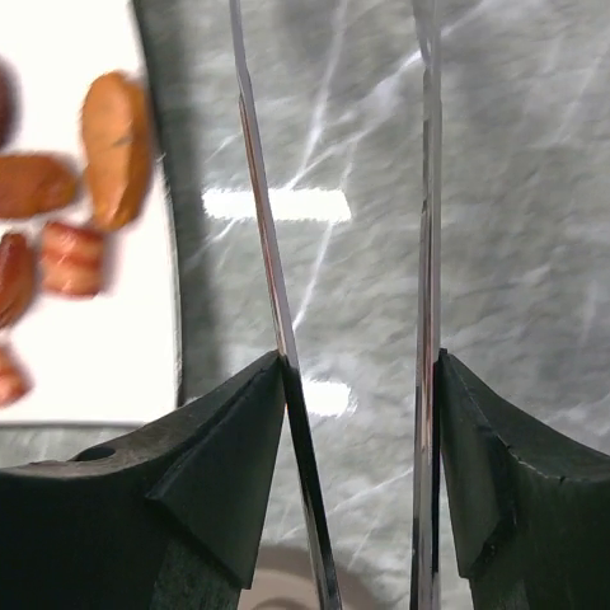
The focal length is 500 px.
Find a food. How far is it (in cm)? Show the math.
Pixel: (115, 108)
Endpoints: (111, 73), (122, 225)
Apparent size = sqrt((122 - 111)^2 + (225 - 73)^2) = 152 px
Actual size ≈ 6.4 cm
Distance = focal length * actual size / apparent size = 500 * 6.4 / 152 = 21.1 cm
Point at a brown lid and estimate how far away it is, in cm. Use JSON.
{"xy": [284, 585], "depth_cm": 24.3}
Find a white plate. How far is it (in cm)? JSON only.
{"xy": [101, 359], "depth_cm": 24.3}
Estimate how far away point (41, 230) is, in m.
0.240
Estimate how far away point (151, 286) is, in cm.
23.3
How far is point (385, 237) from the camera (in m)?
0.229
